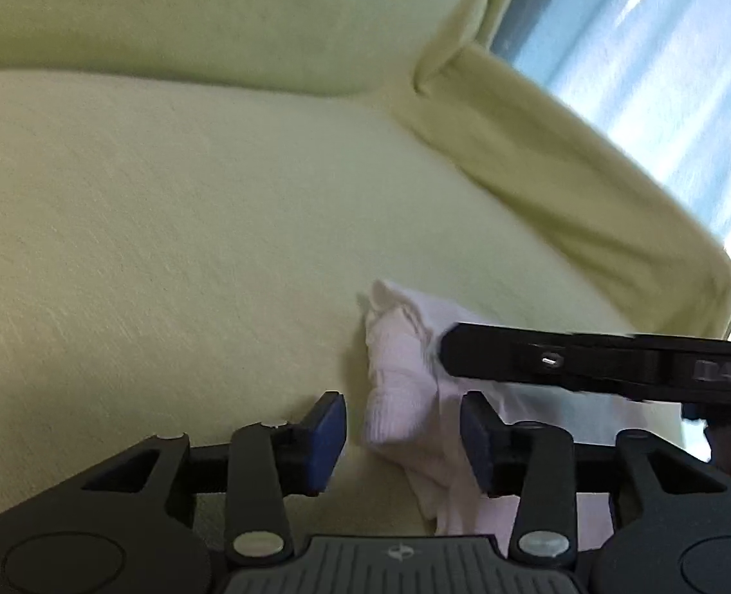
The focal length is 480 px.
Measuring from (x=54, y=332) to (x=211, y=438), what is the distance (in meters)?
0.061

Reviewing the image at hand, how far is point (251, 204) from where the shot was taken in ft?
0.823

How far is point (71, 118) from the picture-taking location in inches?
8.26

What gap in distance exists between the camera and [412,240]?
0.332 m

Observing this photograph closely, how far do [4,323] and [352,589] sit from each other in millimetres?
130

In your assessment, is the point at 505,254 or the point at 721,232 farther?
the point at 721,232

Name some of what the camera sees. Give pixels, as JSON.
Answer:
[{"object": "white garment", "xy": [401, 374]}]

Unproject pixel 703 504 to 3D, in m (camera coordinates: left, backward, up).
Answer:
(-0.055, -0.058, -0.034)

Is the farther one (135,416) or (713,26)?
(713,26)

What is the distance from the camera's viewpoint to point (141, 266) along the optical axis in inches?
6.71

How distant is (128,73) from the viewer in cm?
29.3

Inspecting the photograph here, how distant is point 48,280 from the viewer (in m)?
0.138

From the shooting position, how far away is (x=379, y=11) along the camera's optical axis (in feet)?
1.519

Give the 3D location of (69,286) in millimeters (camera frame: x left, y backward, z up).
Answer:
(103, -143, 4)

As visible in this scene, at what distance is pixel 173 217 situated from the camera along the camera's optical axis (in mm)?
204

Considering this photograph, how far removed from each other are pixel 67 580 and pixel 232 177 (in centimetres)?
24.1

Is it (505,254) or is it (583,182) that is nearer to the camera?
(505,254)

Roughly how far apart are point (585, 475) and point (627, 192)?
604 mm
